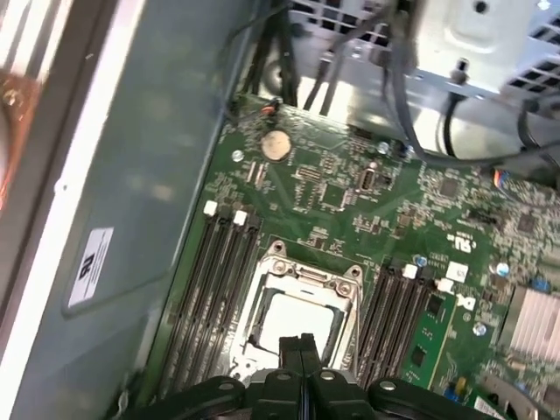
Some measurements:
**How far from the camera would you say the cpu cover @ x=308, y=278 is? Use inches. Tell me briefly.**
From the viewpoint of this photo, the cpu cover @ x=308, y=278 is 9.2 inches away.

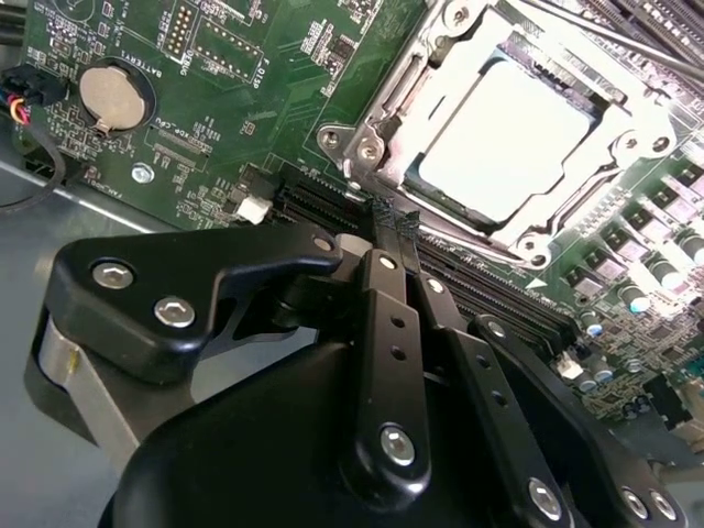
**How far from the camera would you say the board @ x=221, y=110 is? Use inches. Tell me briefly.**
From the viewpoint of this photo, the board @ x=221, y=110 is 5.6 inches away.

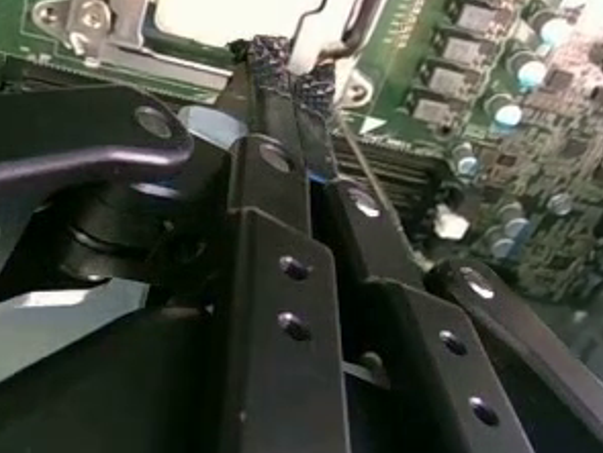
**How far from the camera would you say the spot at pixel x=133, y=370 is? Use inches. Tell me briefly.**
From the viewpoint of this photo, the spot at pixel x=133, y=370 is 3.0 inches away.

